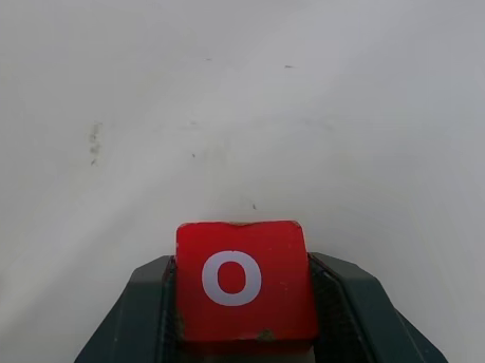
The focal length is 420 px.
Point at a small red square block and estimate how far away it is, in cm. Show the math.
Pixel: (244, 299)
Edges: (244, 224), (247, 351)
Size in the image = sqrt((247 - 244)**2 + (351 - 224)**2) = 127 px
True size ~ 2.8 cm
Depth = focal length * true size / size in the image = 420 * 2.8 / 127 = 9.3 cm
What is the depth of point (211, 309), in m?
0.09
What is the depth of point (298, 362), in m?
0.09
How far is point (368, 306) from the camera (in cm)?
6.9
